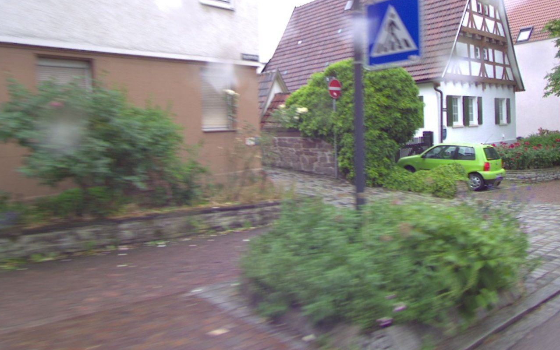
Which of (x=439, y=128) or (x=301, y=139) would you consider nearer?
(x=301, y=139)

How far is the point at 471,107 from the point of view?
20032 mm

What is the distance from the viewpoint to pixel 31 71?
6.86 m

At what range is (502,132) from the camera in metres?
22.5

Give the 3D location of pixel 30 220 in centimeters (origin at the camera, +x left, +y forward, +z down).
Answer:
(326, 573, 56)

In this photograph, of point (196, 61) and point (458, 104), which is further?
point (458, 104)

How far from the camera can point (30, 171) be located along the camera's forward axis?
4.97 meters

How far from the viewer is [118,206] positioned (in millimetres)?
6795

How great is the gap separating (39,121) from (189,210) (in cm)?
253

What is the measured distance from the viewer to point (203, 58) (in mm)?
9051

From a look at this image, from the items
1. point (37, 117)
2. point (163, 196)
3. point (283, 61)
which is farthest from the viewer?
point (283, 61)

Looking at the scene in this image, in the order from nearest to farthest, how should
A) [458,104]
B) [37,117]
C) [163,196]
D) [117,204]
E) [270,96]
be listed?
[37,117] → [117,204] → [163,196] → [270,96] → [458,104]

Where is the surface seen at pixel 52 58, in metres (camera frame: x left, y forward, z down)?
(3.87, 7.26, -1.91)

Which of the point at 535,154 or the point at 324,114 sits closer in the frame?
the point at 324,114

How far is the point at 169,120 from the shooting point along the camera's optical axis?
23.7 feet

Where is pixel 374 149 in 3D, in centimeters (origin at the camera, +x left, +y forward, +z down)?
(-286, 1310, -75)

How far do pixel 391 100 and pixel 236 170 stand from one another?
18.9 feet

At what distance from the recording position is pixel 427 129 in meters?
18.3

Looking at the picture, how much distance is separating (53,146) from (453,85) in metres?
17.3

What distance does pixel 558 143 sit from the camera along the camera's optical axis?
20.3m

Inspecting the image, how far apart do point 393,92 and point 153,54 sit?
299 inches

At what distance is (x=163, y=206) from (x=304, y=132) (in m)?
8.26

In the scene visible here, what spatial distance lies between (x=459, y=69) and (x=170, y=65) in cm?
1455
